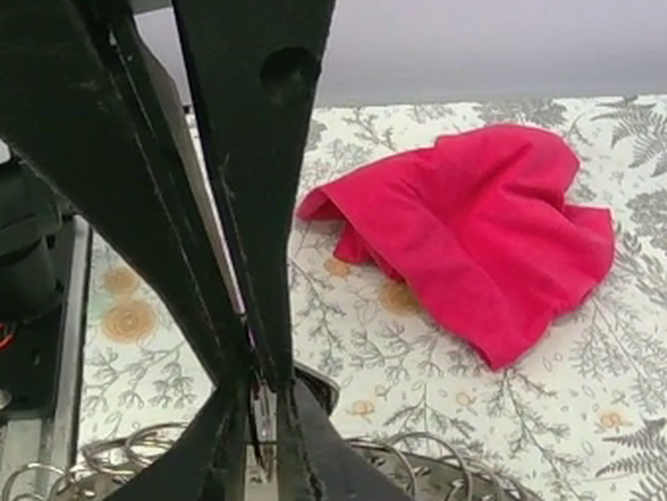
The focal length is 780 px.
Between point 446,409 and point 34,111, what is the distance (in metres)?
0.449

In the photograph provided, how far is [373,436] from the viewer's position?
48.9 cm

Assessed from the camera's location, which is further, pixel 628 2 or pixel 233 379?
pixel 628 2

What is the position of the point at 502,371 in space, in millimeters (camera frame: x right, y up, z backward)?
(114, -83, -535)

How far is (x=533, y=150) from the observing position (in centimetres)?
59.6

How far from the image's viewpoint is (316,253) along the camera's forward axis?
604mm

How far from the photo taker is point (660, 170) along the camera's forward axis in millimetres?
710

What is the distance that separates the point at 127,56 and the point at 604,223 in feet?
1.889

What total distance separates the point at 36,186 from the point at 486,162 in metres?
0.319

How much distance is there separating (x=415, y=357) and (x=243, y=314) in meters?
0.410

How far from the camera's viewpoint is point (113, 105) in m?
0.095

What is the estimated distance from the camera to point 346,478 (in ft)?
0.307

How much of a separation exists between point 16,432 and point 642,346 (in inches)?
16.99

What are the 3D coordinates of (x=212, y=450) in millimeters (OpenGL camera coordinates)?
(-17, -27, -103)

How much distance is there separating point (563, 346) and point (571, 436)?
76 millimetres

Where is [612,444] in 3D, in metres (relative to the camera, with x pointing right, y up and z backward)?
(0.177, -0.124, -0.500)

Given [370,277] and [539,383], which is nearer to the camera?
[539,383]

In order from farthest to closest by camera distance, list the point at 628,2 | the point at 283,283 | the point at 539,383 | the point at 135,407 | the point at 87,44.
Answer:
the point at 628,2 → the point at 539,383 → the point at 135,407 → the point at 283,283 → the point at 87,44

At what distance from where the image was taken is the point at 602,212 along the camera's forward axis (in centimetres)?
63.5

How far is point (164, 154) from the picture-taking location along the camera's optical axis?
0.108 meters

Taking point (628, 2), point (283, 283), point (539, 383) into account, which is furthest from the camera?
point (628, 2)

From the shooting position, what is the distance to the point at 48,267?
1.686ft

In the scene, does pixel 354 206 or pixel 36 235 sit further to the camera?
pixel 354 206
